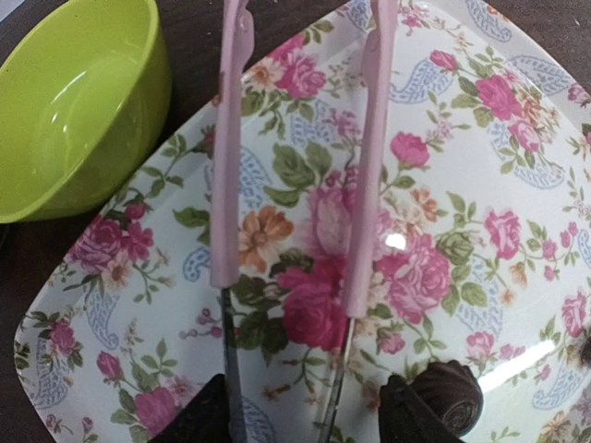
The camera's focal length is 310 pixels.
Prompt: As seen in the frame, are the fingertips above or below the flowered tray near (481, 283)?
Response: In the frame, the fingertips are below the flowered tray near (481, 283).

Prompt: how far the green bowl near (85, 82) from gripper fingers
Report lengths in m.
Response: Estimated at 0.182 metres.

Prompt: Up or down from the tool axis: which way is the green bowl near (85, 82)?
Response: Move up.

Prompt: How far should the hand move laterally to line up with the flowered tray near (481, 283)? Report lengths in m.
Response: For the flowered tray: 0.065 metres to the right.

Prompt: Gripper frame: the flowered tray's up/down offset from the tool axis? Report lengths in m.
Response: 0.027 metres up relative to the gripper axis.

